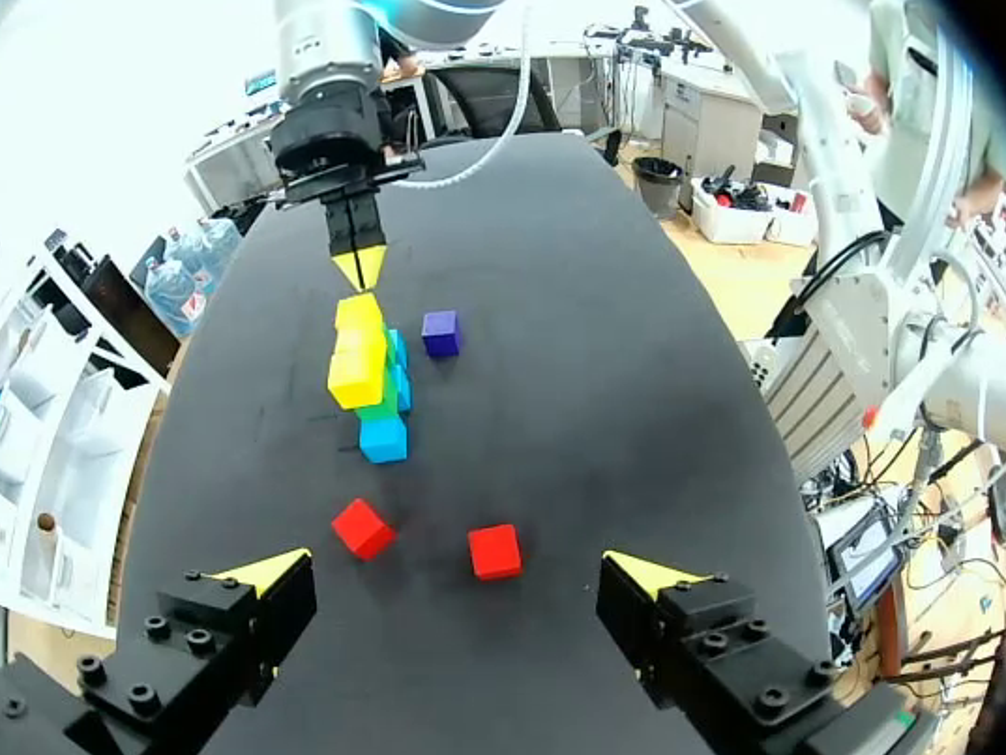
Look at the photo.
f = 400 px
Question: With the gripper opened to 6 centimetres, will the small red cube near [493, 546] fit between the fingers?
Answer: yes

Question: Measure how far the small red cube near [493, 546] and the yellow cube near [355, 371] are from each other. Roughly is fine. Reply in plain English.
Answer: Measured point to point, the small red cube near [493, 546] and the yellow cube near [355, 371] are 15 centimetres apart.

